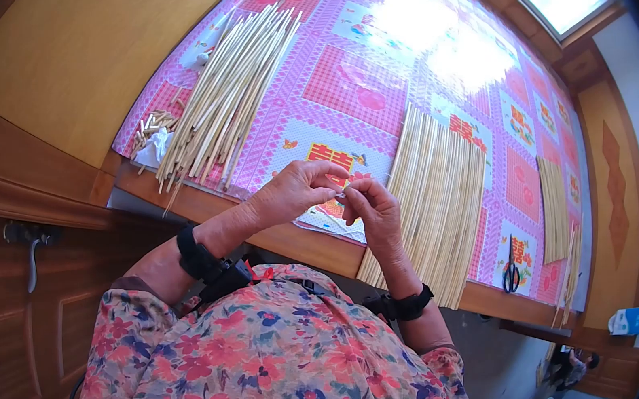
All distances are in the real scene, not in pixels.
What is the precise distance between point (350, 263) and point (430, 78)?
0.682 metres

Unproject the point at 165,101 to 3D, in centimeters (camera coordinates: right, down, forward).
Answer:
(-40.9, -27.2, 53.9)

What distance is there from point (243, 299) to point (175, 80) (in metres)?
0.613

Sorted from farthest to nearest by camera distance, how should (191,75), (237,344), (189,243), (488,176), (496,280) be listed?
(488,176) → (496,280) → (191,75) → (189,243) → (237,344)

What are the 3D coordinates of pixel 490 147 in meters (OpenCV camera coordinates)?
(0.627, -0.199, 0.742)

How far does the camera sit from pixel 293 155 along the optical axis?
0.592 m

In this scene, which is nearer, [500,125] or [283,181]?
[283,181]

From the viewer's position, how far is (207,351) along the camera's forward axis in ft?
0.528

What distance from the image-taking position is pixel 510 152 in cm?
76.9

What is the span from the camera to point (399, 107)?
682 millimetres

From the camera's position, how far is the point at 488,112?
0.784m

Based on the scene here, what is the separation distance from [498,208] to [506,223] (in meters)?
0.068

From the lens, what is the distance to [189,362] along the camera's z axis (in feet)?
0.479

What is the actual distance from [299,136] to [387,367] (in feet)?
1.730

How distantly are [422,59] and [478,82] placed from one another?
0.970ft

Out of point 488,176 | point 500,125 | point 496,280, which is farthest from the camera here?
point 500,125

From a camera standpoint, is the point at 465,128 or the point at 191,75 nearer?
the point at 191,75

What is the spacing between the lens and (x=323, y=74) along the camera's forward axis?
2.133ft

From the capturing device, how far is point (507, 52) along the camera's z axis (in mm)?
954

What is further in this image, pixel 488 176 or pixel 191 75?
pixel 488 176

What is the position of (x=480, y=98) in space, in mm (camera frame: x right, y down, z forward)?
(652, -411, 788)

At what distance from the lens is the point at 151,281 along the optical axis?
0.224 meters

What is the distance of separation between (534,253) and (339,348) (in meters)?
1.003
